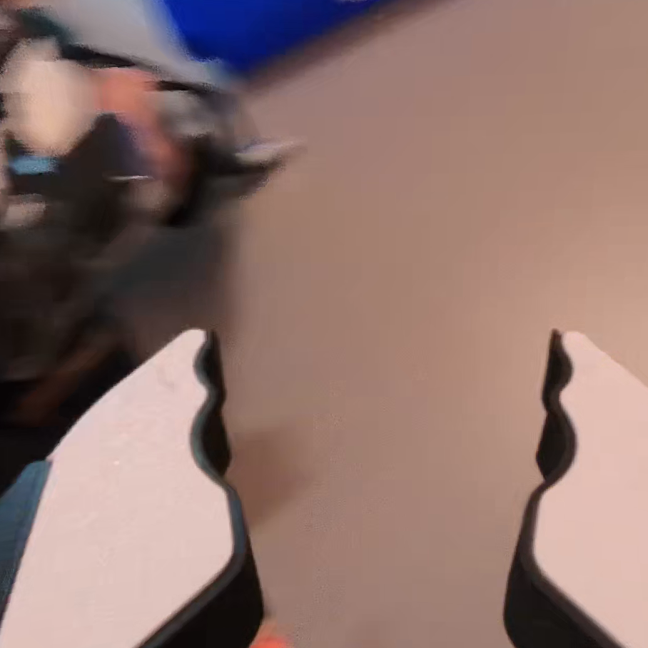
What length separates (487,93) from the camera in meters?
0.37

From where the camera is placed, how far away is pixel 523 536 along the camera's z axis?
72 mm

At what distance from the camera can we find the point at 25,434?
0.47m

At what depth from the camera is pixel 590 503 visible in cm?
7.6

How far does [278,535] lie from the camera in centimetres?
30.9

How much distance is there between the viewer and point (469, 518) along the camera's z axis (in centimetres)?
26.8

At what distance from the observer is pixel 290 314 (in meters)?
0.37

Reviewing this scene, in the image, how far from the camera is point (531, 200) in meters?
0.33
